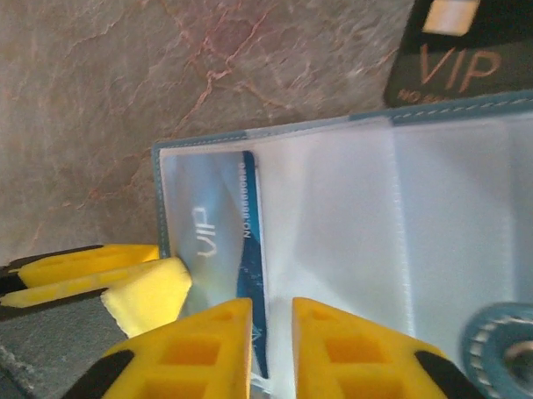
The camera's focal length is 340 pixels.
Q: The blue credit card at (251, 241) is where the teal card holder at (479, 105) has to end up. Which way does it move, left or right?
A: left
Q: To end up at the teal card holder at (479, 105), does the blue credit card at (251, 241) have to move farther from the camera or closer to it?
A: closer
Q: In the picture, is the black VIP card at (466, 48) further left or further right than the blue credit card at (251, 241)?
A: right
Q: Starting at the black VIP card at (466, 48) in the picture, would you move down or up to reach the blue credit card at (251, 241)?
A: down
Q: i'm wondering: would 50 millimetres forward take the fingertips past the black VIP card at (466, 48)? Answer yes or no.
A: yes
